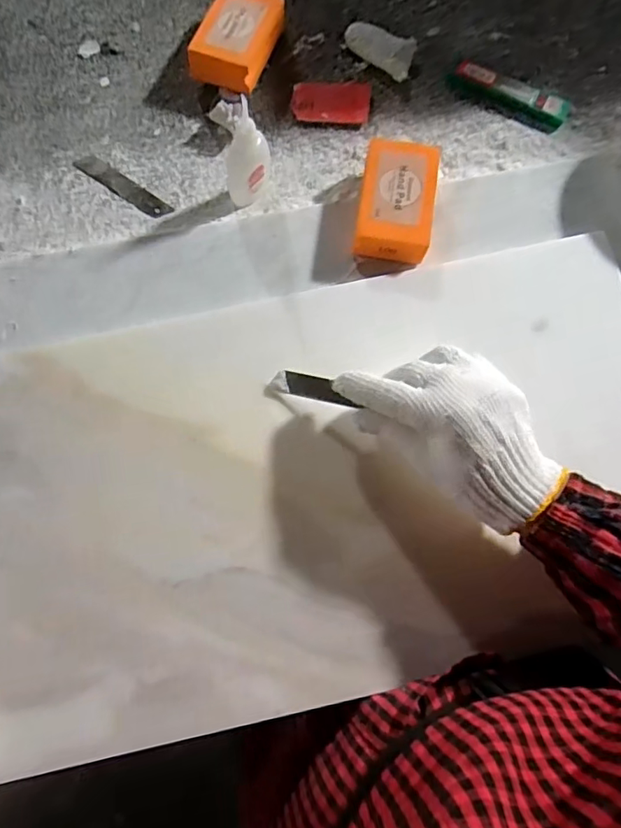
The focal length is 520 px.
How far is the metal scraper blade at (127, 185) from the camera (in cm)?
46.1
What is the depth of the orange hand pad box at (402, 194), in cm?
43.5
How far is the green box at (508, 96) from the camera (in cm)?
48.1
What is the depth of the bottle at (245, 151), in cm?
41.7
